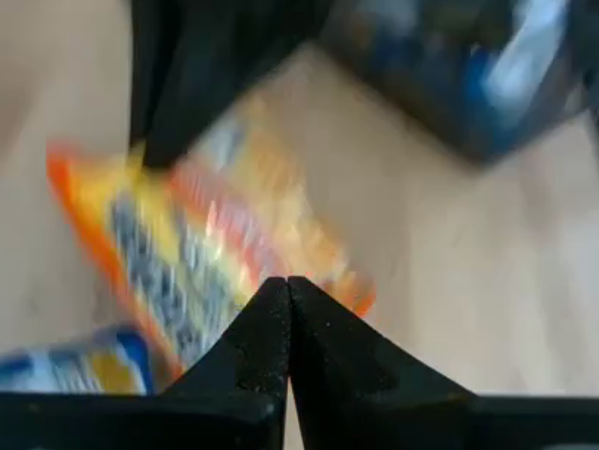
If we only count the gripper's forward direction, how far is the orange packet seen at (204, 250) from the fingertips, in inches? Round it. 3 inches
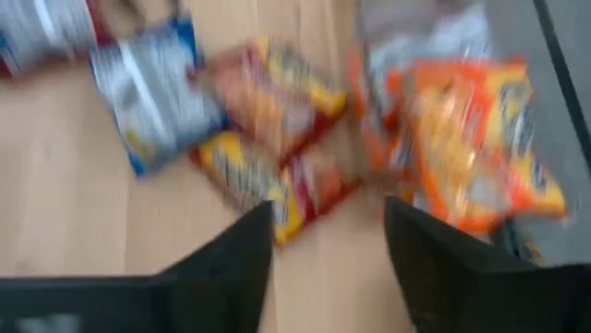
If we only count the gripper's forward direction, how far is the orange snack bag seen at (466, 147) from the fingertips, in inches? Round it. 5 inches
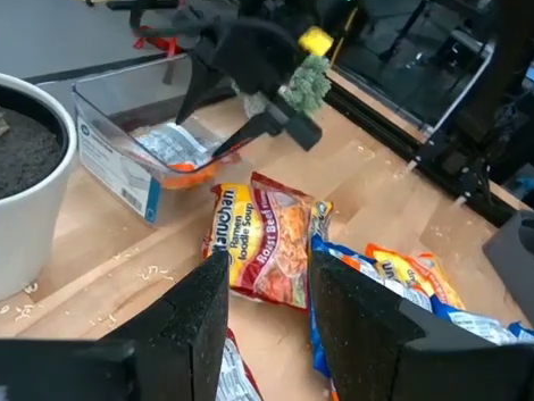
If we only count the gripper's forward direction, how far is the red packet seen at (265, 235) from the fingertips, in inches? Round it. 10 inches
